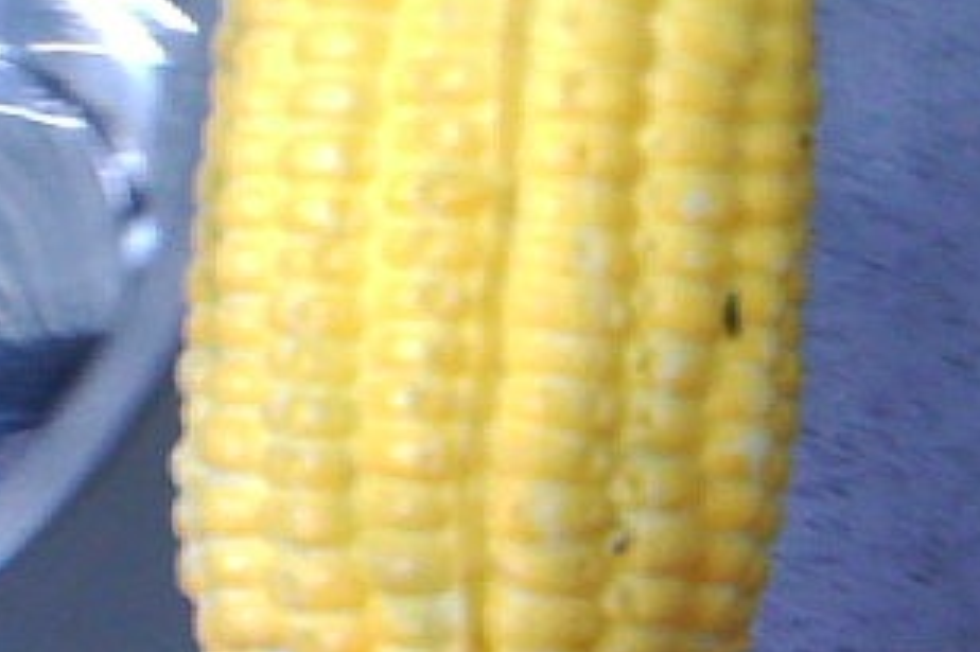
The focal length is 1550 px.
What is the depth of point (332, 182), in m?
0.110
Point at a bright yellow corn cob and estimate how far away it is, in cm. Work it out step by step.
Position in the image: (491, 370)
Opposite edges: (181, 377), (794, 412)
Span in the image = sqrt((794 - 181)**2 + (412 - 377)**2) = 614 px
Real span ~ 4.6 cm
Depth = focal length * real span / span in the image = 1550 * 4.6 / 614 = 11.6 cm
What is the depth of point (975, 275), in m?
0.366
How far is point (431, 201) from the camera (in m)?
0.109
